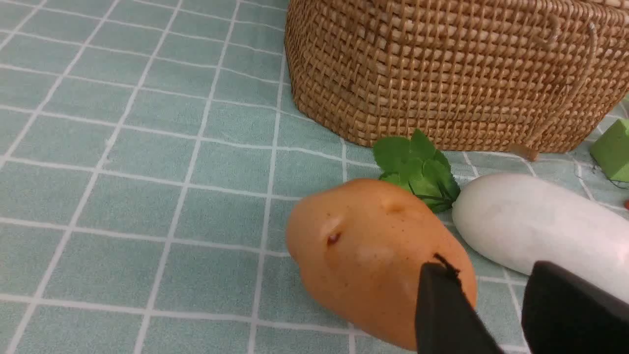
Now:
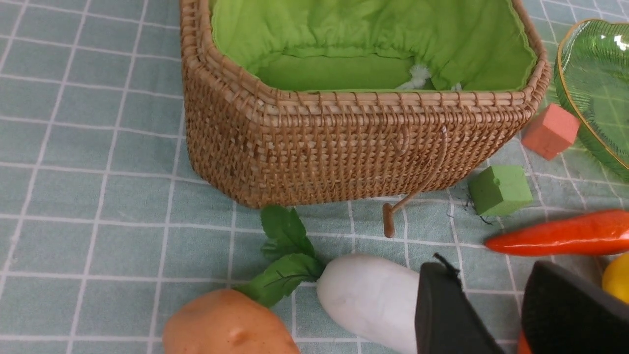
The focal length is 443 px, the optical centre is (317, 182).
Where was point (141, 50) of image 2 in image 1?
[239, 18]
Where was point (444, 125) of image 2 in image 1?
[592, 21]
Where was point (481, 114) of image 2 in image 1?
[628, 13]
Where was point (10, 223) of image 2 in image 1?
[106, 129]
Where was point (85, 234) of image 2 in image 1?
[186, 147]
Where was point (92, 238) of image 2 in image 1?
[194, 151]
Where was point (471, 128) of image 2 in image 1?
[617, 33]
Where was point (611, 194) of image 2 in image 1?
out of view
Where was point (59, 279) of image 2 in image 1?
[157, 183]
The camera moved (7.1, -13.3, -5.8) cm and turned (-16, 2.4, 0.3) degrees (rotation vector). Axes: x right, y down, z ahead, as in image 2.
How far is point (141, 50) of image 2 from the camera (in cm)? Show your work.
In image 1: (239, 18)
Lens distortion: small
With the camera's turn undone = (239, 18) rotated by (16, -2.4, -0.3) degrees = (204, -146)
Shift in y = -146 - 50 = -196 px
Pixels from centre = -146 - 182 = -328 px
Depth = (focal length · move down - pixels from centre · move ahead) / shift = (443 · (-13.3) - (-328) · (-5.8)) / (-196) = (-5891.9 - 1902.4) / (-196) = -7794.3 / (-196) = 39.8 cm
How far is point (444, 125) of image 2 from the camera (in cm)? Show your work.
In image 1: (592, 21)
Lens distortion: small
With the camera's turn undone = (592, 21) rotated by (16, -2.4, -0.3) degrees = (606, -134)
Shift in y = -134 - 125 = -259 px
Pixels from centre = -134 - 182 = -316 px
Depth = (focal length · move down - pixels from centre · move ahead) / shift = (443 · (-13.3) - (-316) · (-5.8)) / (-259) = (-5891.9 - 1832.8) / (-259) = -7724.7 / (-259) = 29.8 cm
